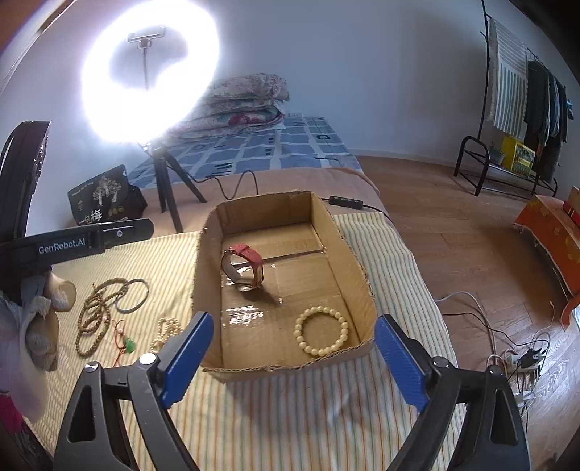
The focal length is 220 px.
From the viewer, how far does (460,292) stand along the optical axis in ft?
2.048

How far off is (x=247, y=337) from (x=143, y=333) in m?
0.152

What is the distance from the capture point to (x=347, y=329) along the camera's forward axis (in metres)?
0.232

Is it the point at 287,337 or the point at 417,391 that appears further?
the point at 287,337

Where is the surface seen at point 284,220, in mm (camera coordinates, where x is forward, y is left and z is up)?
(376, 12, 54)

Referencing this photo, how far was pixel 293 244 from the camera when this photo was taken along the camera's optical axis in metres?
0.345

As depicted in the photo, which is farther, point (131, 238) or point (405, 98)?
point (405, 98)

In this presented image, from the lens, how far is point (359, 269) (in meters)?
0.231

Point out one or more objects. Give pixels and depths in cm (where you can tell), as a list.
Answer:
- cream bead bracelet (321,332)
- red-strap watch (250,255): 26.0 cm
- power strip (515,363)
- shallow cardboard box (357,268): 23.4 cm
- pearl strand (167,328)
- tripod (167,181): 37.1 cm

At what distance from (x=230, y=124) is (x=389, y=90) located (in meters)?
1.170

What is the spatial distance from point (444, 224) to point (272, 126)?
101.4cm

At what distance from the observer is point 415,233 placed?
871 mm

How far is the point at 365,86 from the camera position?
47.31 inches

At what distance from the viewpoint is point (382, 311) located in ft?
0.852

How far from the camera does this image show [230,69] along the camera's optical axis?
111.7cm

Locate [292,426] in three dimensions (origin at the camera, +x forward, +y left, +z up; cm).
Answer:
(16.7, -0.1, -16.9)

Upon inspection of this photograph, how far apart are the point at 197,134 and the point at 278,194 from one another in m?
0.971

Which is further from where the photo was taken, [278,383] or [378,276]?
[378,276]
